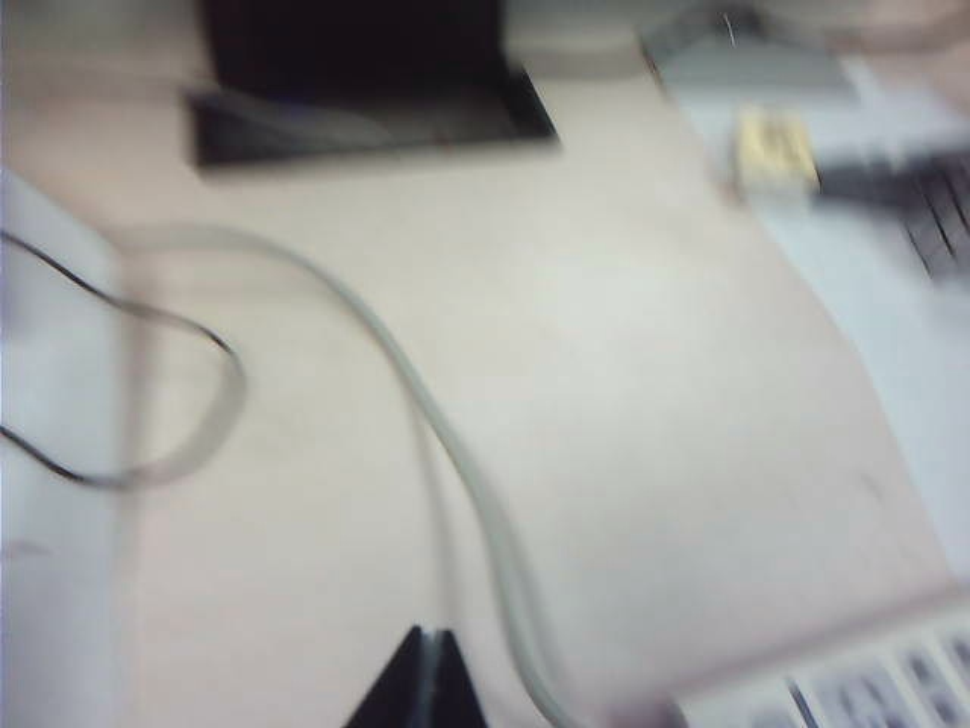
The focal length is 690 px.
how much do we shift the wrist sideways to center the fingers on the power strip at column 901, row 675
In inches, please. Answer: That's 7 inches right.
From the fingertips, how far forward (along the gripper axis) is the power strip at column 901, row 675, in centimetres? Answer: Close to 12 centimetres.
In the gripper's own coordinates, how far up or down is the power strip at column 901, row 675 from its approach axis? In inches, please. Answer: It's 7 inches down.
